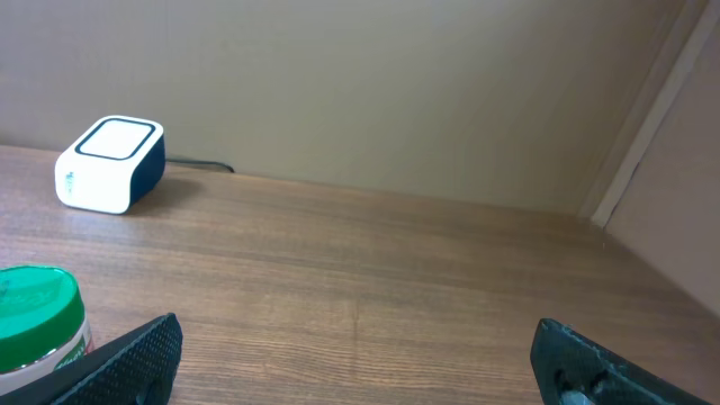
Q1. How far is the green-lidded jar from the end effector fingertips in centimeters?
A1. 21.0 cm

